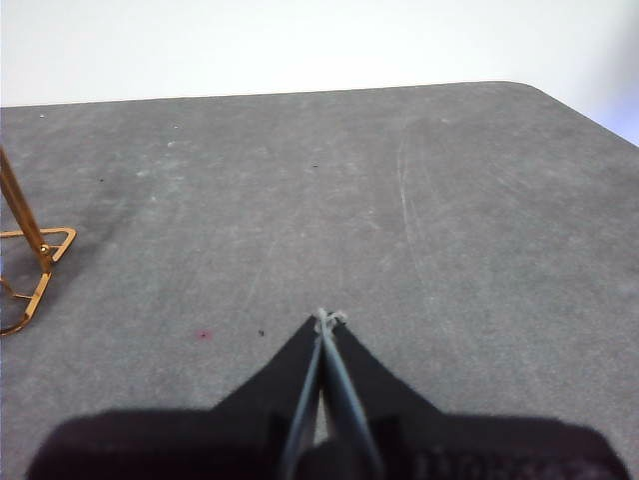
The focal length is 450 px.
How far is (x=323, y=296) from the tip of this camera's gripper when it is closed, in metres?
0.194

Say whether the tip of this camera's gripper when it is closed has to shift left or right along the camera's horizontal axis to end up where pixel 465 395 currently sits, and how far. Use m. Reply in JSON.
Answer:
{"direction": "right", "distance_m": 0.075}

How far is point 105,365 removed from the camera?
26.8 cm

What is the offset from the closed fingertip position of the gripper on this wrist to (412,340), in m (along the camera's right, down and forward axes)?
(0.053, 0.034, 0.159)

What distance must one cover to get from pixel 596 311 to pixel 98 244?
377mm

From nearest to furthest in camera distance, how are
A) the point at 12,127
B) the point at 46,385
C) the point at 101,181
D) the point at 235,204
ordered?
the point at 46,385, the point at 235,204, the point at 101,181, the point at 12,127

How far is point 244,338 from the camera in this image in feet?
0.935

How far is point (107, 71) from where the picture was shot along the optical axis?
0.674m

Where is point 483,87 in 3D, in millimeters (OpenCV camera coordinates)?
(254, -246, 736)

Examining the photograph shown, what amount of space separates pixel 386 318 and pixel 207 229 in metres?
0.180

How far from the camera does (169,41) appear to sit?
2.176 ft

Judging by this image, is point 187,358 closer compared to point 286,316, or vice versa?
point 187,358

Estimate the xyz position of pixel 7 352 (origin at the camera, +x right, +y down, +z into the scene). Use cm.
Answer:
(-19.7, 7.0, 27.7)

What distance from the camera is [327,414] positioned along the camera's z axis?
109mm

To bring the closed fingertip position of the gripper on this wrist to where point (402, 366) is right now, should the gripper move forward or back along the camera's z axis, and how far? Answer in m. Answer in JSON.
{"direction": "forward", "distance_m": 0.143}

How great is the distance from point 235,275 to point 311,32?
48.8 cm

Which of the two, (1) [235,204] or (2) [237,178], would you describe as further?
(2) [237,178]

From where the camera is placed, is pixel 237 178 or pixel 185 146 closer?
pixel 237 178

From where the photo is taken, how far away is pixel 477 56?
0.734 m

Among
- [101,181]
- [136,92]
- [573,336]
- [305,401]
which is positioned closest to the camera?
[305,401]

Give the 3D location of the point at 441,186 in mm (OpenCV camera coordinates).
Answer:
(114, -52, 451)

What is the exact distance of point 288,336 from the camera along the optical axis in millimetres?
286

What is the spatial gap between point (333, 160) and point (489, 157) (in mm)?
175

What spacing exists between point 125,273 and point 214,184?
0.489 ft

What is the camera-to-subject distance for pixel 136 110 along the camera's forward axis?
0.653m

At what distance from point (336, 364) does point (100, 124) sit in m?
0.620

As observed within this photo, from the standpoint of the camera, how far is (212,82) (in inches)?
27.68
